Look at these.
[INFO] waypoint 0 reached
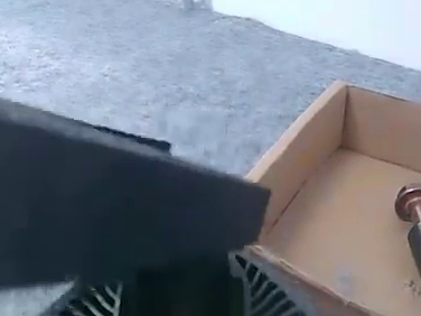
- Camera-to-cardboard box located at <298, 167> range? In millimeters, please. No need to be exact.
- The camera is 240 mm from the cardboard box located at <298, 167>.
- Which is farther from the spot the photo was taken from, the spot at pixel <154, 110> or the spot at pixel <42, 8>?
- The spot at pixel <42, 8> is deeper.
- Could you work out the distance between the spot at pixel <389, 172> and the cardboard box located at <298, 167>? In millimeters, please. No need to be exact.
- Close to 68 mm.
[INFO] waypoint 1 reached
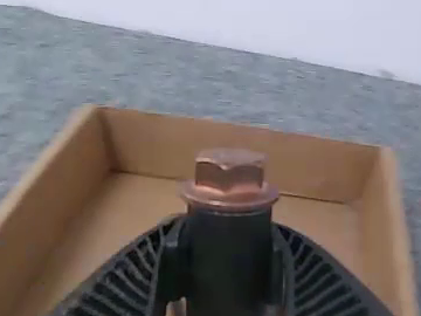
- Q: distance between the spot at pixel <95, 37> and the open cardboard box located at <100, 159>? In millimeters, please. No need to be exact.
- Around 171 mm, point to point.
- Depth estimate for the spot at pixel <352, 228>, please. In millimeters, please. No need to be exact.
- 258 mm.
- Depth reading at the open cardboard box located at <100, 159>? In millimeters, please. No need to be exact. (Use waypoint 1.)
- Looks like 272 mm.
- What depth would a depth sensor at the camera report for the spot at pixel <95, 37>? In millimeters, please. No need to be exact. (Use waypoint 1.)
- About 412 mm.
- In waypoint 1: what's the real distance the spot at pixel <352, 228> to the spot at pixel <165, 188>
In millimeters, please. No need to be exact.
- My estimate is 98 mm.
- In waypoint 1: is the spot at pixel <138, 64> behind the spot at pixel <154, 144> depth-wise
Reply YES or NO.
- YES.
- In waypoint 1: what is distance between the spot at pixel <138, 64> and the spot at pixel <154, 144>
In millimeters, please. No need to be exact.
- They're about 126 mm apart.
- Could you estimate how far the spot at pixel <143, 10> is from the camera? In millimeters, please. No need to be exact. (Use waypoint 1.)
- Approximately 413 mm.
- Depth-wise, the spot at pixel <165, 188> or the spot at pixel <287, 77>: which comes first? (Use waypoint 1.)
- That's the spot at pixel <165, 188>.
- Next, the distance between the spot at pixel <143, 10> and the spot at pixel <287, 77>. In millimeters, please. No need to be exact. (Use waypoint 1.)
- It's about 128 mm.
